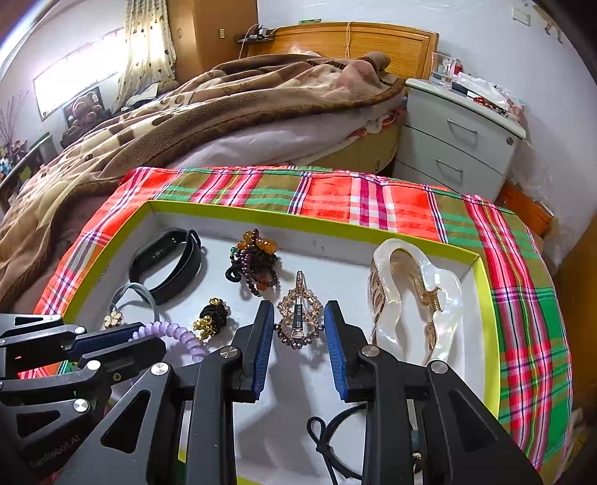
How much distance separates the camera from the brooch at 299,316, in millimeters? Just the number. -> 123
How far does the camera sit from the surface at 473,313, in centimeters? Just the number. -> 11.5
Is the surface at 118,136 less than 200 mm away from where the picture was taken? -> No.
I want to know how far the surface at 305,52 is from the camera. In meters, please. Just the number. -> 0.972
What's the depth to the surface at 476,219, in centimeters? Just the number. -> 18.9
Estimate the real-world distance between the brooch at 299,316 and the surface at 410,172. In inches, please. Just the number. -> 30.0
